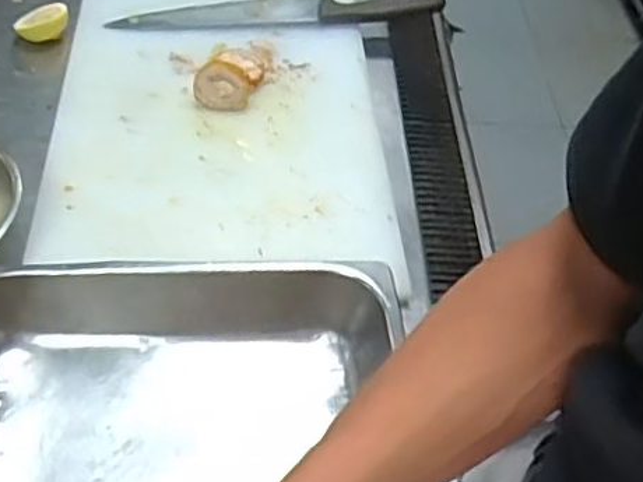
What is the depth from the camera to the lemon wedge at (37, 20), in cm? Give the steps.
Opposite edges: (15, 34), (69, 13)
Physical size across the line of sight ≈ 6.2 cm
Size in the image = √((69 - 15)² + (34 - 13)²) = 58 px
Focal length ≈ 790 px
Depth = focal length × physical size / size in the image = 790 × 6.2 / 58 = 84.4 cm
